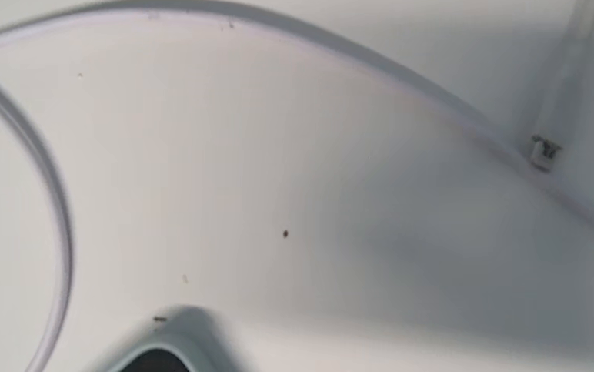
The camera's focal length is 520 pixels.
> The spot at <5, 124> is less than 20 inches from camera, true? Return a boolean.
True
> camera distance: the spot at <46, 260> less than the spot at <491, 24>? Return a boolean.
False
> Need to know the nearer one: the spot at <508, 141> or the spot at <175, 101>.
The spot at <508, 141>.
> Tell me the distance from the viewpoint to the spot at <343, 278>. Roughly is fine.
6 inches.
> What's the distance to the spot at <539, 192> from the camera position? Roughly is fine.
6 inches.
